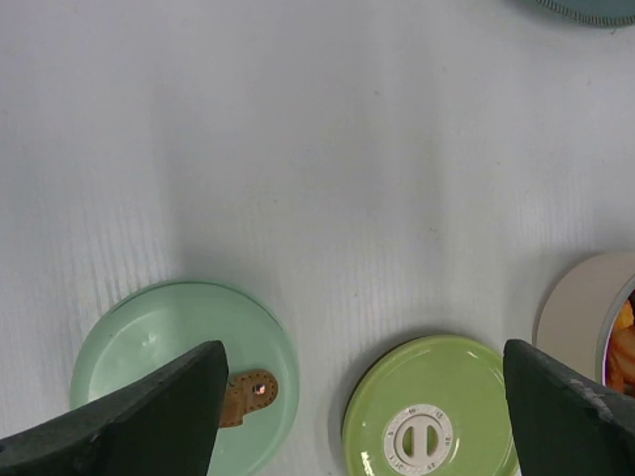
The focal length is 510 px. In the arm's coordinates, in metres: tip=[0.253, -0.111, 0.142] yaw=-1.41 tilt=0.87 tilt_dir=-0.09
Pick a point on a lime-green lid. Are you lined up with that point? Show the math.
Lime-green lid: at (427, 434)
Going straight down, the gripper lands at: (295, 308)
Gap right in the image ≈ 0.074 m
Gap up in the image ≈ -0.075 m
Image right, in the arm's axes = (cos(yaw), sin(yaw)) = (cos(-1.41), sin(-1.41)) = (0.160, -0.987)
Image up, in the arm's axes = (-sin(yaw), cos(yaw)) = (0.987, 0.160)
Move = gap right × image right + gap up × image up = 0.074 × (0.160, -0.987) + (-0.075) × (0.987, 0.160) = (-0.062, -0.085) m
Goal = tip + move = (0.253, -0.111) + (-0.062, -0.085) = (0.191, -0.196) m
Length of the move = √((-0.062)² + (-0.085)²) = 0.105 m
Lined up (within 0.02 m)? 0.105 ≥ 0.02, so no
